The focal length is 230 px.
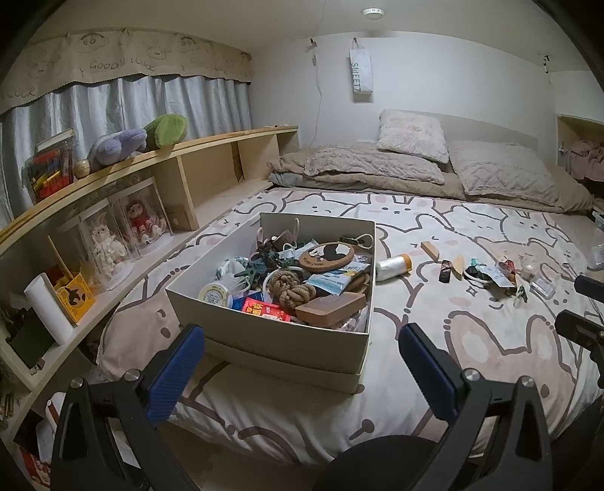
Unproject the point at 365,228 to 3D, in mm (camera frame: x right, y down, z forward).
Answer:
(137, -63, 461)

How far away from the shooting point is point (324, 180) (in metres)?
1.028

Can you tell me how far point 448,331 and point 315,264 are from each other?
0.836 ft

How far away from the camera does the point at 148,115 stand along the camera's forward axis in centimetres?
66.9

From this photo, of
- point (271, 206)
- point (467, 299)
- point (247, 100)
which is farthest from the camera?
point (247, 100)

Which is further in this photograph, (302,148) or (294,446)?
(302,148)

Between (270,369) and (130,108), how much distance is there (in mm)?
998

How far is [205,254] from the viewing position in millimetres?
355

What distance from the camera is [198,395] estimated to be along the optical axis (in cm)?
26.4

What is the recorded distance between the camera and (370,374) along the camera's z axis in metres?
0.276

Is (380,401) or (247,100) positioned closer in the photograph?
(380,401)

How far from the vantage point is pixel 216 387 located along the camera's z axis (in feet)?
0.898

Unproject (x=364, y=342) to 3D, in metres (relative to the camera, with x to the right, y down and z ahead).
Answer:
(0.062, 0.080, 0.208)

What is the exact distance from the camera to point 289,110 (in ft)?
4.302

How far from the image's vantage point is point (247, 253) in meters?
0.474

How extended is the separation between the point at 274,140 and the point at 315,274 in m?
1.020

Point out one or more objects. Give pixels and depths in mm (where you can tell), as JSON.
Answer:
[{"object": "brown block", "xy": [330, 308], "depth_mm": 264}, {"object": "box", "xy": [264, 336], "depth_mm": 245}, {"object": "rope knot", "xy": [293, 289]}, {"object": "round wooden disc", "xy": [327, 257], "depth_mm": 384}]

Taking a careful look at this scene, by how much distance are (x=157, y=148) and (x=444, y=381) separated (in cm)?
69.5
